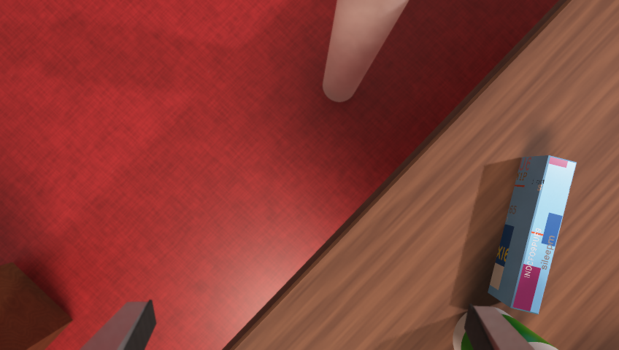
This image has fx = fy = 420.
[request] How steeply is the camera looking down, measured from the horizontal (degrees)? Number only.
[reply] 90
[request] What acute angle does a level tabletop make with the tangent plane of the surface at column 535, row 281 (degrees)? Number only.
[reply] 0
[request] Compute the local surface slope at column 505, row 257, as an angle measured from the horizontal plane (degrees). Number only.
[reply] 90
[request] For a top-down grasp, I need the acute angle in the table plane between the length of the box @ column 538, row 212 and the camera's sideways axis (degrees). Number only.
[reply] 76
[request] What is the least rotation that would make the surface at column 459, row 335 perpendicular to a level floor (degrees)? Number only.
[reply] 0
